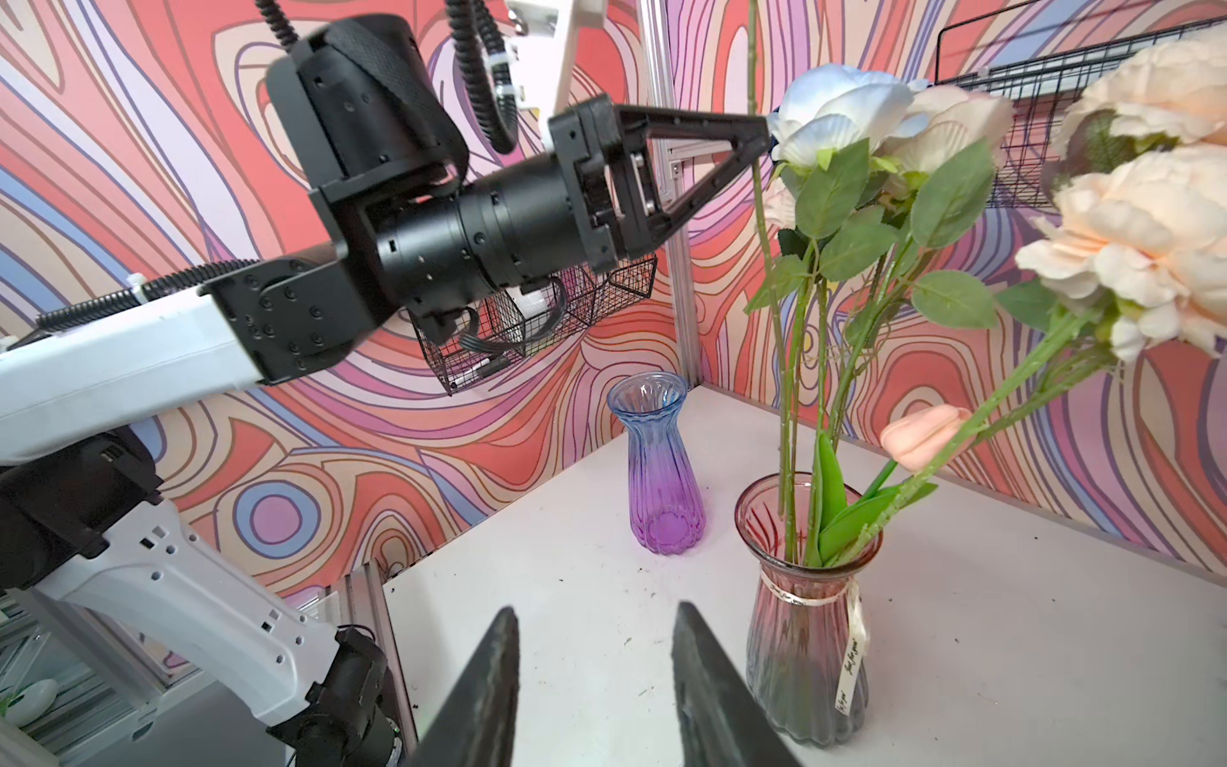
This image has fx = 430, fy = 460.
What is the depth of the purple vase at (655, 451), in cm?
54.3
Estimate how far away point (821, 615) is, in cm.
32.0
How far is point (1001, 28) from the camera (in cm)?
43.7
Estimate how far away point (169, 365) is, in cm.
23.8
